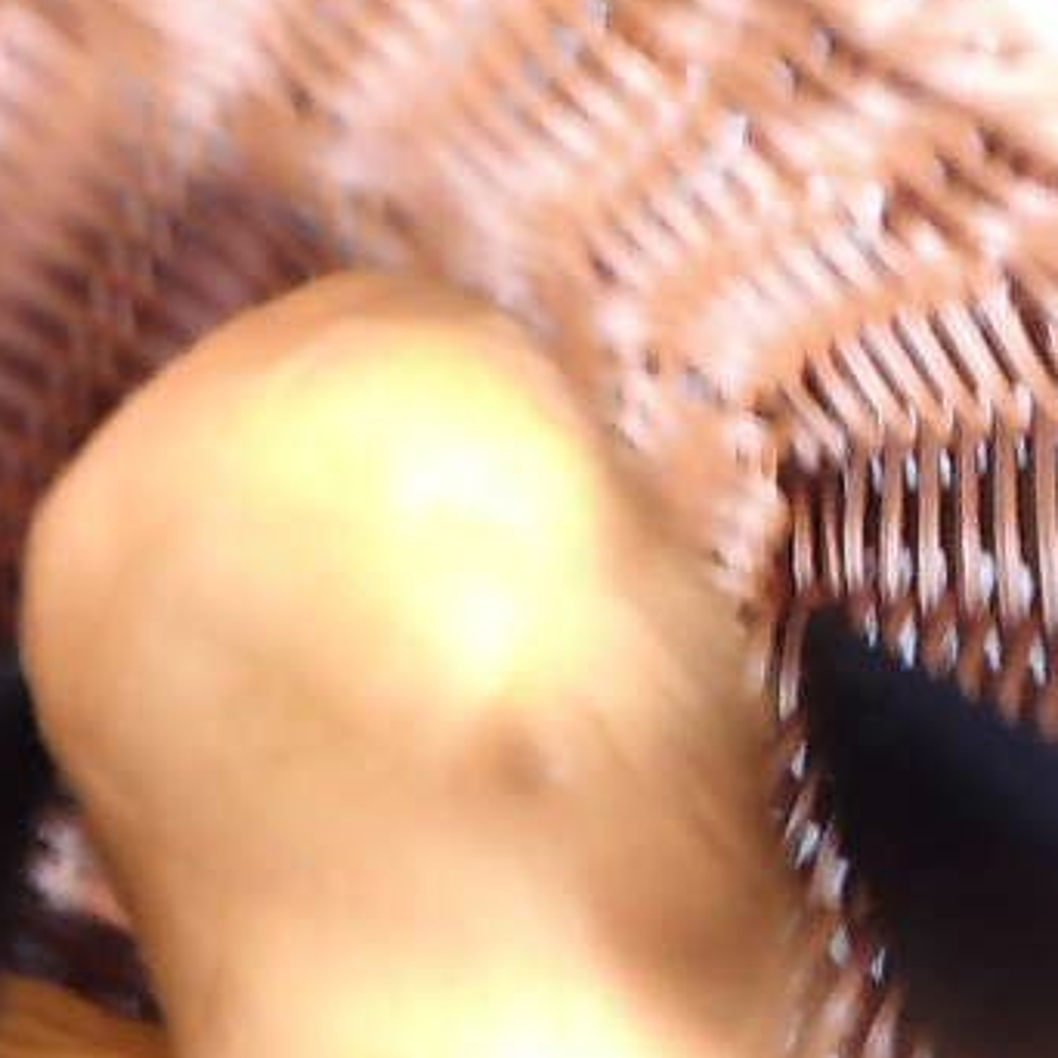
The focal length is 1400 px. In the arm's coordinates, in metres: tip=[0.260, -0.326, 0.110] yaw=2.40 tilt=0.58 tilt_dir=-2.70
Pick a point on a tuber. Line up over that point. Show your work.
Tuber: at (416, 688)
Spot straight below the gripper: (437, 661)
Offset right in the image ≈ -0.011 m
Offset up in the image ≈ 0.000 m
Image right, in the arm's axes = (cos(yaw), sin(yaw)) = (cos(2.40), sin(2.40)) = (-0.737, 0.675)
Image up, in the arm's axes = (-sin(yaw), cos(yaw)) = (-0.675, -0.737)
Move = offset right * image right + offset up * image up = -0.011 * (-0.737, 0.675) + 0.000 * (-0.675, -0.737) = (0.008, -0.007) m
Goal = tip + move = (0.260, -0.326) + (0.008, -0.007) = (0.268, -0.333) m
Distance to move = sqrt(0.008^2 + (-0.007)^2) = 0.011 m
Lined up already (within 0.02 m)? 0.011 < 0.02, so yes
